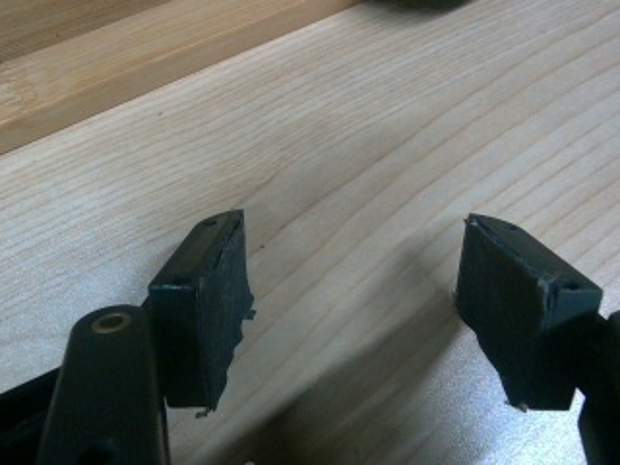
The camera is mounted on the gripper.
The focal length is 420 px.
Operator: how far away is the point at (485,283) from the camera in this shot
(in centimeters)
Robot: About 8.4 centimeters.
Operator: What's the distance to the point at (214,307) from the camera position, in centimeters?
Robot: About 7.1 centimeters.
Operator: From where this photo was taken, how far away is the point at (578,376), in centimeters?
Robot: About 7.0 centimeters.
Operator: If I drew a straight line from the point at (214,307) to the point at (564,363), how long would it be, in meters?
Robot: About 0.059 meters.
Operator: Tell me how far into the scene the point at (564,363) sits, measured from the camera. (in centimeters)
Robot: About 6.9 centimeters.
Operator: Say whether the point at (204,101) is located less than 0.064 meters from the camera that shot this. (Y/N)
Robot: N.
